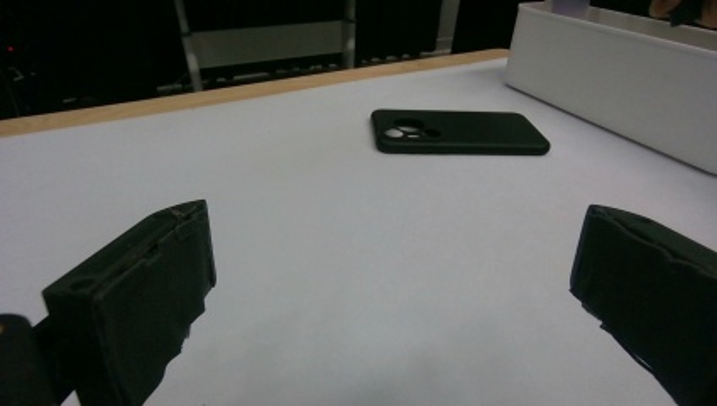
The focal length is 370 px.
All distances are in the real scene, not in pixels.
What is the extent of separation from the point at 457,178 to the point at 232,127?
21.7 cm

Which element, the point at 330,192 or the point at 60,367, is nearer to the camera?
the point at 60,367

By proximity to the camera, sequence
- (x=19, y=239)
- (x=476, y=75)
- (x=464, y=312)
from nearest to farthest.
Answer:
(x=464, y=312)
(x=19, y=239)
(x=476, y=75)

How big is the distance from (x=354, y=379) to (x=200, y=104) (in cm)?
39.1

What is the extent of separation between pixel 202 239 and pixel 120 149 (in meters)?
0.293

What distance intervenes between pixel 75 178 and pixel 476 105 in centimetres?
39.5

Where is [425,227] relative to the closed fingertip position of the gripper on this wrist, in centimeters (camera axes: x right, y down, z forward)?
(3.6, 1.4, 14.0)

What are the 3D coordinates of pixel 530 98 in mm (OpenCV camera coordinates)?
(211, -129, 450)

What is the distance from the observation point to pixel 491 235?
0.247 meters

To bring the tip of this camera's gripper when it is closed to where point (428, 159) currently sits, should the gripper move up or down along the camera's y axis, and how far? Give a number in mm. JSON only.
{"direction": "up", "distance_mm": 41}

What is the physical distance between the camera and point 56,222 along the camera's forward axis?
0.777 ft

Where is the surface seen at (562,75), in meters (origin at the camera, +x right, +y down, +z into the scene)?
(0.228, -0.144, 0.409)

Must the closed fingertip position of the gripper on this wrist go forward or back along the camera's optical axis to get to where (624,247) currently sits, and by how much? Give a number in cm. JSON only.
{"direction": "back", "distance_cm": 3.9}

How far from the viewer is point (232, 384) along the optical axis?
0.528 ft

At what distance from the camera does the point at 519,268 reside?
22.5 cm

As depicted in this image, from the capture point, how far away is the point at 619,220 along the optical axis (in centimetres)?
7.5

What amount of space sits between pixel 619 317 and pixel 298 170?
25.3 centimetres

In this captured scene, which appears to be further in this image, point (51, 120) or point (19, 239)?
point (51, 120)

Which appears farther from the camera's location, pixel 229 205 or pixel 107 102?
pixel 107 102

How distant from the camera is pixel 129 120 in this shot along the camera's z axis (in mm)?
356

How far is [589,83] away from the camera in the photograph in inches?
15.22

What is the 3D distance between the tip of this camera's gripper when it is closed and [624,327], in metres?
0.063

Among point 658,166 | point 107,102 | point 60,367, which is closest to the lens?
point 60,367

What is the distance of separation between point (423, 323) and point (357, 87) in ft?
1.114

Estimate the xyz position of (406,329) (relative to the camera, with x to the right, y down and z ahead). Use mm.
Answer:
(25, 64, 188)

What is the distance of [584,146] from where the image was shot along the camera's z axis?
35.8 centimetres

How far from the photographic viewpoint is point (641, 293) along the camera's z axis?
69mm
